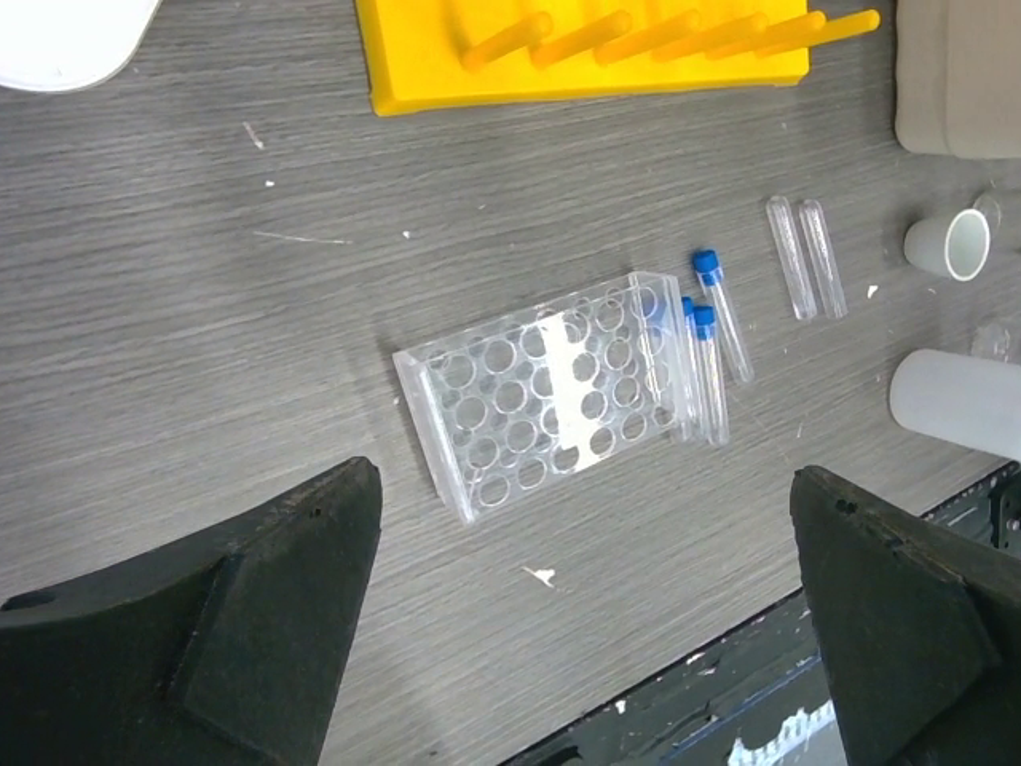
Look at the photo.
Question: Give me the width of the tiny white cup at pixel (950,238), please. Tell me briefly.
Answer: Probably around 5.3 centimeters.

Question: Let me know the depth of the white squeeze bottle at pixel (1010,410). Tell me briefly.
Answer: Roughly 41.3 centimeters from the viewpoint.

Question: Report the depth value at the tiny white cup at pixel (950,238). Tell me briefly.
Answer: About 42.8 centimeters from the camera.

